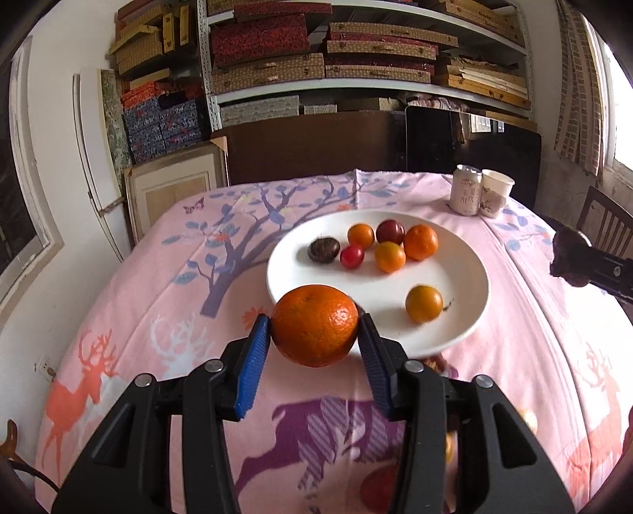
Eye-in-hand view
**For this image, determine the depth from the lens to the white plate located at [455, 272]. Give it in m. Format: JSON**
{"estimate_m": 0.264}

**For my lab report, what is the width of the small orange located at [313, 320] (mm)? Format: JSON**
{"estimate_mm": 41}

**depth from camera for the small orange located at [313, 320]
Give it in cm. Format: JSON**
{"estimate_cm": 10.7}

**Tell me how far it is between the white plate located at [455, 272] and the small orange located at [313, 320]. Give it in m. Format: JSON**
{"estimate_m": 0.236}

